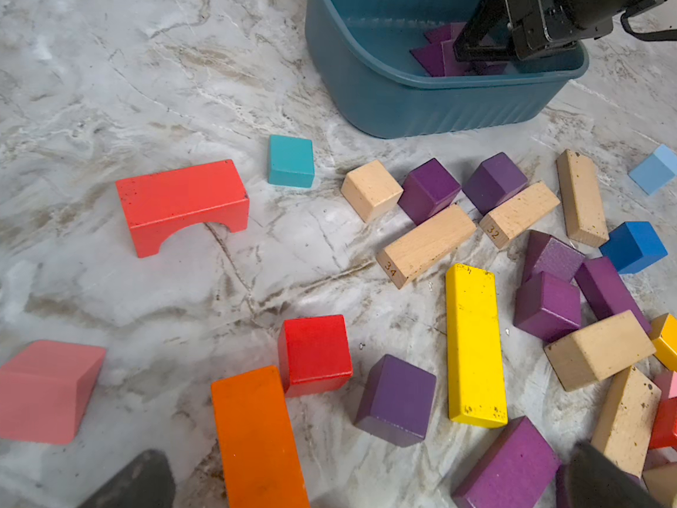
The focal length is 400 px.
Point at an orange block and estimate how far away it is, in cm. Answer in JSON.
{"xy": [268, 501], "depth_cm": 15.2}
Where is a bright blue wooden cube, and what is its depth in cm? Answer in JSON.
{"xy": [632, 247], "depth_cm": 30.0}
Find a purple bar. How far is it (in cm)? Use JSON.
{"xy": [496, 497], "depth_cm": 19.3}
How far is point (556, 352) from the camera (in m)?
0.252
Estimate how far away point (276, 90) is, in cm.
29.8
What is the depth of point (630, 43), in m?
0.567
